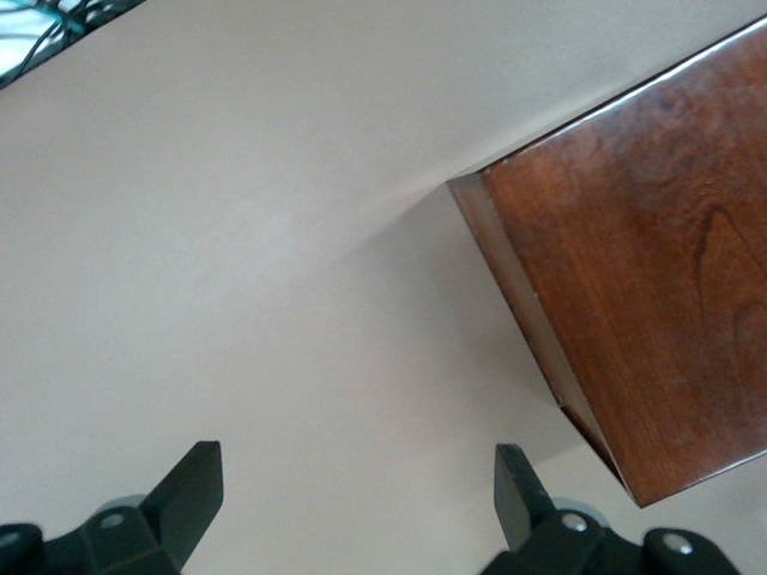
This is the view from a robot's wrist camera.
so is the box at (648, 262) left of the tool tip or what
no
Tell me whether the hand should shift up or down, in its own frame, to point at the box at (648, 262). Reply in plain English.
To aim directly at the box at (648, 262), the end effector must shift, in its own frame, up.
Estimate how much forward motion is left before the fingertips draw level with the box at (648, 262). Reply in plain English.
Along the gripper's pointing direction, the box at (648, 262) lies ahead of the fingertips by 224 mm.
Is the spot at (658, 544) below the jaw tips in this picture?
Yes.
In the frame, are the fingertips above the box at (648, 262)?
No.
